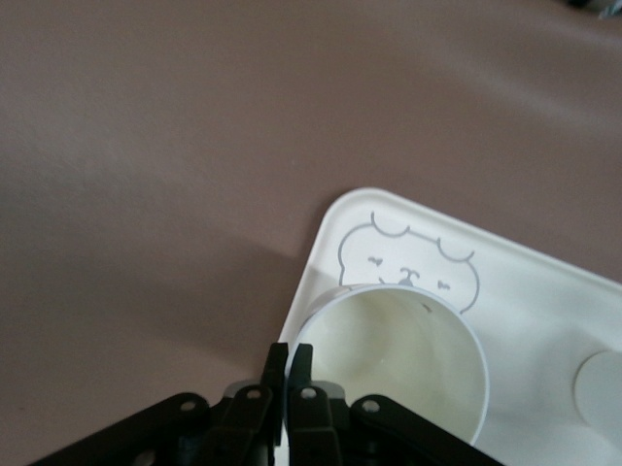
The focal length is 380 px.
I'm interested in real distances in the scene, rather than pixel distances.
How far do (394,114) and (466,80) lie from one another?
5.9 cm

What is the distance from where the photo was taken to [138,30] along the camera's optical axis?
24.3 cm

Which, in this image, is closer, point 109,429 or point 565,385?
point 109,429

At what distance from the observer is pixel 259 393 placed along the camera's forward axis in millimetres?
119

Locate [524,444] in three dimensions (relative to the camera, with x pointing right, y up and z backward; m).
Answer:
(0.146, -0.144, -0.259)

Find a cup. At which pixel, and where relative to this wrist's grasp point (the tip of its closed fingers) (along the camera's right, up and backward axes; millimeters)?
(389, 360), offset (54, -9, -53)

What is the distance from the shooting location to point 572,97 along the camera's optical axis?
0.897 feet

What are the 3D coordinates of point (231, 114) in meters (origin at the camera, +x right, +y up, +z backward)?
(-0.054, 0.081, -0.248)

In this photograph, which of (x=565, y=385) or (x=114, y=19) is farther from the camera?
(x=565, y=385)

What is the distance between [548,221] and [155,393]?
293 mm

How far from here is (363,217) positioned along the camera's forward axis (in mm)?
250

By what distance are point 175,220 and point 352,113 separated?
13.8 centimetres

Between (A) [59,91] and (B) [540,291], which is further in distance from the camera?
(B) [540,291]

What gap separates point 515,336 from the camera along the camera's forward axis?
0.260 m

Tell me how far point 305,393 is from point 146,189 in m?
0.180

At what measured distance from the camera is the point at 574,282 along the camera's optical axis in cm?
26.4

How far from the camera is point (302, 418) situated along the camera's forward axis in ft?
0.336

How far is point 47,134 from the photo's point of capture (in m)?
0.235
